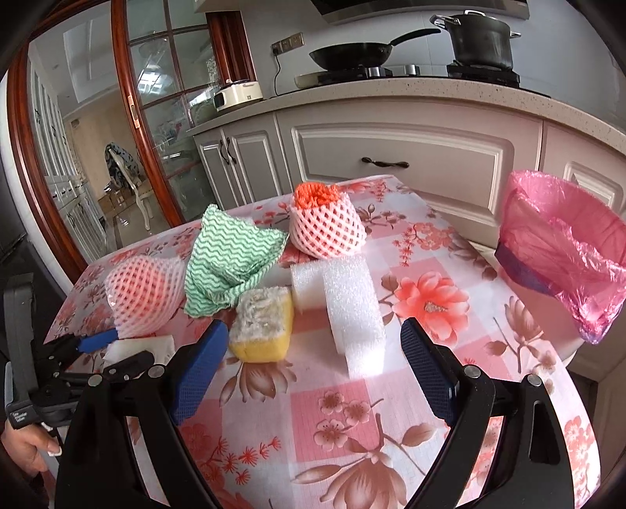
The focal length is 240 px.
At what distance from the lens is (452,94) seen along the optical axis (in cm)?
32.0

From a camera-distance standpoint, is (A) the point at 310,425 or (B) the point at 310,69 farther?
(B) the point at 310,69

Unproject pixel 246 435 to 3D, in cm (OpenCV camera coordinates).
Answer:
(-5.1, 13.2, 14.0)

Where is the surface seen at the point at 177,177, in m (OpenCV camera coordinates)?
(-0.901, -0.531, 1.341)

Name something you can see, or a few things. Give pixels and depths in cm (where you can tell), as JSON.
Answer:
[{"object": "yellow sponge", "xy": [264, 324], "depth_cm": 18.6}, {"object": "pink bag", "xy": [563, 251]}, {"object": "green wavy cloth", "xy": [230, 258], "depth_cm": 24.6}, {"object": "packet", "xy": [137, 348]}]

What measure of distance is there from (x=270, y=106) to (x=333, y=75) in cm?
27.0

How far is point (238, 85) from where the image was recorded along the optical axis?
41.28 inches

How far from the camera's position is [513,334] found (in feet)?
0.500

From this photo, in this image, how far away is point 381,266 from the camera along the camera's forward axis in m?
0.257

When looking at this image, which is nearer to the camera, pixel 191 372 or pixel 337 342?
pixel 191 372

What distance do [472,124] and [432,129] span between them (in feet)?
0.319

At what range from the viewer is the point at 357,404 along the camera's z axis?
0.149 meters

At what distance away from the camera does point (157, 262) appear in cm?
23.7

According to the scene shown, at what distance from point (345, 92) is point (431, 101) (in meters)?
0.202

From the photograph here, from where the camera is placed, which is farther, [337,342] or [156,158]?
[156,158]

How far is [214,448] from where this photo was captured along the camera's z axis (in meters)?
0.131

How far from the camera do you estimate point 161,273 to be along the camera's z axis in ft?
0.739

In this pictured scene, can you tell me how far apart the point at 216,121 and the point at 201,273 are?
958 mm
